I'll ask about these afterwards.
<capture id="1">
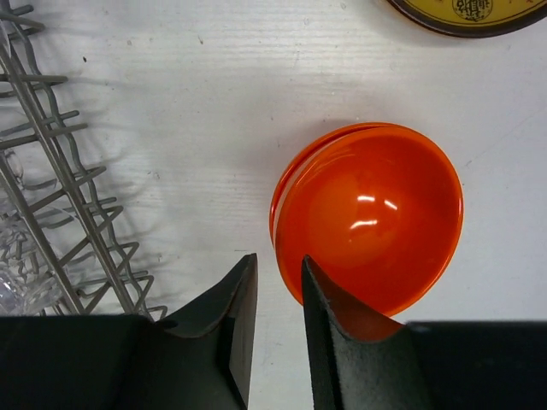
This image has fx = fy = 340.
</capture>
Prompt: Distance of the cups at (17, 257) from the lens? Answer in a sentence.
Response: From the lens, the cups at (17, 257) are about 18.3 cm away.

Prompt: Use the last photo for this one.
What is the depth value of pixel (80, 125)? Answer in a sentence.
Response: The z-distance from the camera to pixel (80, 125) is 21.5 cm.

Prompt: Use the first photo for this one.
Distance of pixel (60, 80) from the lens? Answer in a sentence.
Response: Measured from the camera, pixel (60, 80) is 20.4 cm away.

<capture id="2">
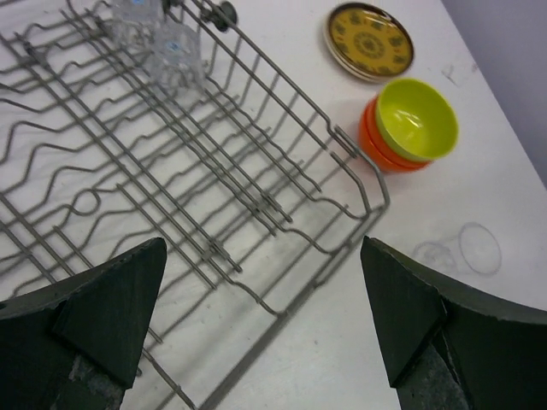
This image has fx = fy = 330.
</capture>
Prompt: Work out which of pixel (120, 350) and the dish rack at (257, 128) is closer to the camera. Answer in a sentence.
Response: Between pixel (120, 350) and the dish rack at (257, 128), the one closer to the camera is pixel (120, 350).

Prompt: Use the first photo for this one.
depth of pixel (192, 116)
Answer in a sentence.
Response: The image puts pixel (192, 116) at a depth of 21.9 cm.

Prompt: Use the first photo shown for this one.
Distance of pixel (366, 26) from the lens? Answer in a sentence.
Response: Along the camera's viewing axis, pixel (366, 26) is 20.5 cm out.

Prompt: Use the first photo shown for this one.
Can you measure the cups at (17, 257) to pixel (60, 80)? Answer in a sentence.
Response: Between the cups at (17, 257) and pixel (60, 80), the distance is 10.8 cm.

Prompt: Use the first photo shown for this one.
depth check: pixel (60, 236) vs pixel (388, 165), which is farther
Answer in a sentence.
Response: Of the two, pixel (60, 236) and pixel (388, 165), the farther is pixel (60, 236).

